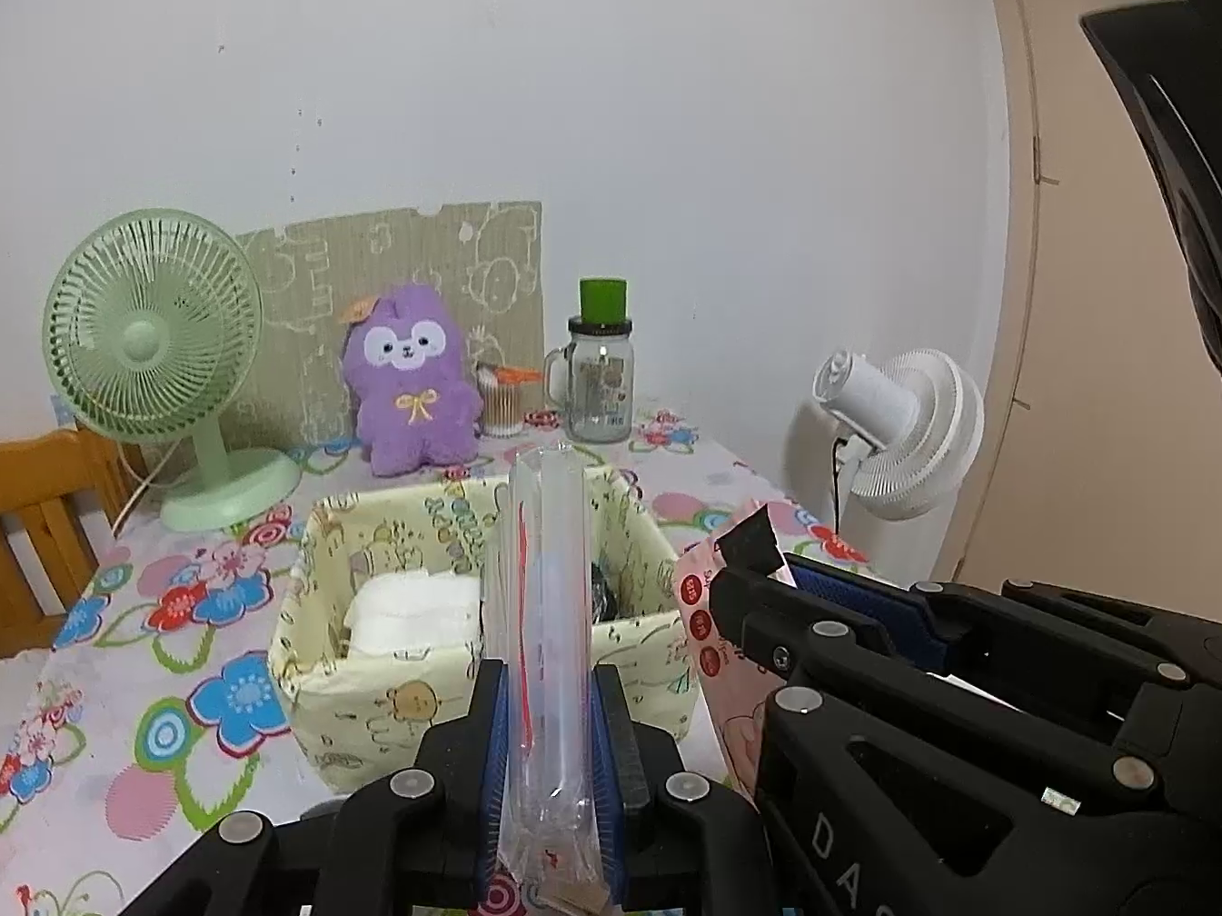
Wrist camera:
Check whether the width of the purple plush toy at x=407, y=354 is under 60 mm.

no

From where this photo was taken, how far away is the yellow cartoon-print fabric box at x=362, y=715 in mm? Roughly is fine.

216 mm

The green desk fan at x=154, y=309 is how far from the camera in mm? Roughly is fine.

347 mm

